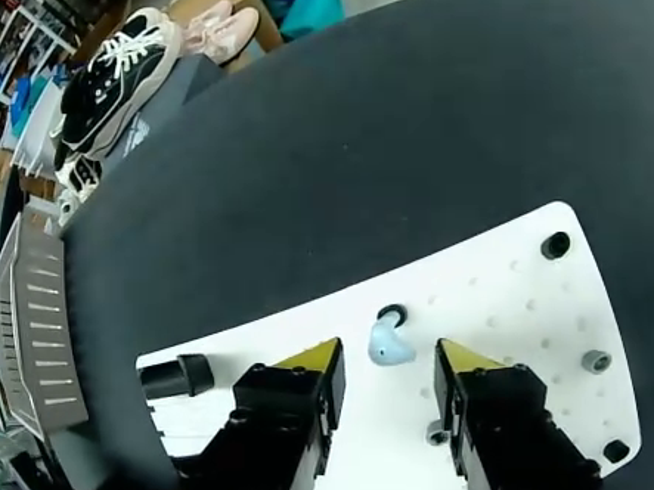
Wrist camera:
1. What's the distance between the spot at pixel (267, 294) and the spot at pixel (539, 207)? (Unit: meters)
approx. 0.151 meters
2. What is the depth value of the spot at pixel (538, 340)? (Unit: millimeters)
approx. 112 millimeters
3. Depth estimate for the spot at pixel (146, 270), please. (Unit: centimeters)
approx. 21.4 centimeters
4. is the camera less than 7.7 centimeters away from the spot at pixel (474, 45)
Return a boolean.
false
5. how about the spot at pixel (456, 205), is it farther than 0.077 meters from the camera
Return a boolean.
true
